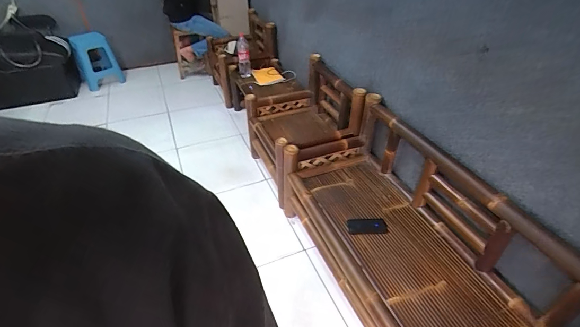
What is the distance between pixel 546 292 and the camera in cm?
99.3

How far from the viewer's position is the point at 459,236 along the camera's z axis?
120.9 centimetres

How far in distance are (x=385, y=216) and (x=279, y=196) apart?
0.660m

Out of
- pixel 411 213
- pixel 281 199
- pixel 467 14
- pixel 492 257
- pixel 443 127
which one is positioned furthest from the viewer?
pixel 281 199

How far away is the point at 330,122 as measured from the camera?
1852mm

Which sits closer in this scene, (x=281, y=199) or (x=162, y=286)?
(x=162, y=286)

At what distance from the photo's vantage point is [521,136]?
0.927m

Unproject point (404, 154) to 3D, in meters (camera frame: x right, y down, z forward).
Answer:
(0.525, -0.042, 1.461)

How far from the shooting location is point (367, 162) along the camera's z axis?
5.264ft

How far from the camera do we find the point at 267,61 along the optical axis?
7.708ft

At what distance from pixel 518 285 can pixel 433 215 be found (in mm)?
351

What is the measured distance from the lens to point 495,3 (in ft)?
2.874

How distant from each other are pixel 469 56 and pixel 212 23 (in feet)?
6.263

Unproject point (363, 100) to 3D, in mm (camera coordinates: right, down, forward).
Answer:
(355, -301, 1534)

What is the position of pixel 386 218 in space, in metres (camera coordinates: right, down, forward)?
(0.411, 0.233, 1.360)

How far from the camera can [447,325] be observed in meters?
1.010

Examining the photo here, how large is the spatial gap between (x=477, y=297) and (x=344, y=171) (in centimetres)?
72.9

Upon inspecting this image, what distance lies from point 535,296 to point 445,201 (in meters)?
0.396

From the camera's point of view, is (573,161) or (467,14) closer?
(573,161)

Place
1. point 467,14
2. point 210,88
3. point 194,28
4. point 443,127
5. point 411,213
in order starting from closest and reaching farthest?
point 467,14 < point 443,127 < point 411,213 < point 194,28 < point 210,88

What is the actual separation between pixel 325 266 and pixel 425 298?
0.534 metres

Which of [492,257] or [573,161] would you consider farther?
[492,257]

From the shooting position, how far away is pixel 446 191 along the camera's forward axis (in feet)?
3.974
